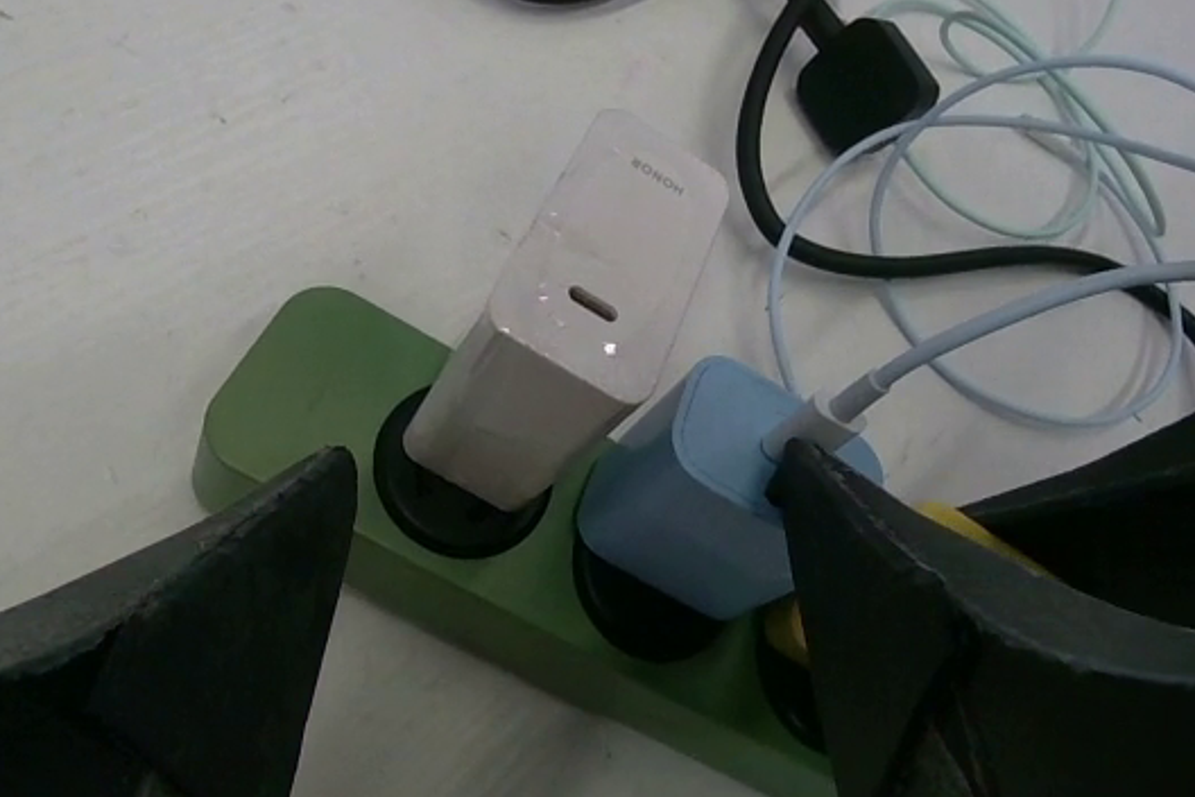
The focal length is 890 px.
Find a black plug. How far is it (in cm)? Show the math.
Location: (867, 82)
Opposite edges: (809, 119), (912, 50)
Apparent size = √((912 - 809)² + (119 - 50)²) = 124 px
True size ≈ 3.8 cm
Distance from the camera = focal length · true size / apparent size = 890 · 3.8 / 124 = 27.3 cm
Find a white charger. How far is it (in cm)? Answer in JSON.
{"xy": [569, 320], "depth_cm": 13.5}
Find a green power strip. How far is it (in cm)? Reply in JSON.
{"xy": [297, 413], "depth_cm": 17.1}
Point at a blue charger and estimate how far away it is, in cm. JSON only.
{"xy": [702, 492], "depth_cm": 14.6}
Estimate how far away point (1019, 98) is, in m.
0.339
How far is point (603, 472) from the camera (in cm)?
17.6
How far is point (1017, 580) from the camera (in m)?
0.087
